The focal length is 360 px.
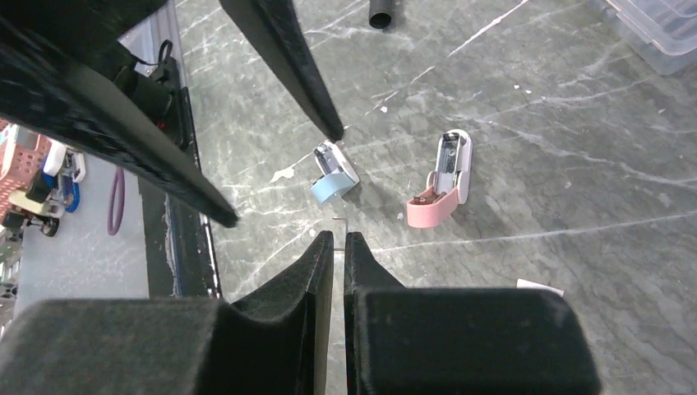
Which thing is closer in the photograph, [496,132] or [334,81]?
[496,132]

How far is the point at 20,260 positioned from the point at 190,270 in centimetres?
52.5

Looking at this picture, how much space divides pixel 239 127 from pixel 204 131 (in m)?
0.074

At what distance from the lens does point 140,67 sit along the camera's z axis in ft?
2.130

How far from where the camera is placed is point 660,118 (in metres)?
0.240

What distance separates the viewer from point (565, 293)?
9.44 inches

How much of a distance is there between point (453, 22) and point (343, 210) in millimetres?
211

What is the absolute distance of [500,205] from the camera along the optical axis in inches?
10.89

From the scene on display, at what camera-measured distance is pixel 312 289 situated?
0.087m

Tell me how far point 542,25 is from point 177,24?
0.609 metres

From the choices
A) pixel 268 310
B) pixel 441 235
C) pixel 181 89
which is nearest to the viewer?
pixel 268 310

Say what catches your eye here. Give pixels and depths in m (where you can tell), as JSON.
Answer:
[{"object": "staples", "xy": [347, 227]}, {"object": "clear plastic box", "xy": [657, 34]}, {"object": "blue stapler", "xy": [331, 178], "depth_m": 0.284}, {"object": "pink stapler", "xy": [444, 183], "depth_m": 0.283}]

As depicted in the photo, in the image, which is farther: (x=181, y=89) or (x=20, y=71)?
(x=181, y=89)

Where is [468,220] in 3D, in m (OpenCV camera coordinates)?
(0.091, 0.019, 0.286)

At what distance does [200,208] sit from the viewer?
112 millimetres

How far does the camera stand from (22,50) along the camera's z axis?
0.246ft

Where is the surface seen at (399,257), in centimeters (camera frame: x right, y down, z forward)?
(3.8, 5.3, 30.6)

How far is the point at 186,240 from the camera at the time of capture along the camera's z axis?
453mm
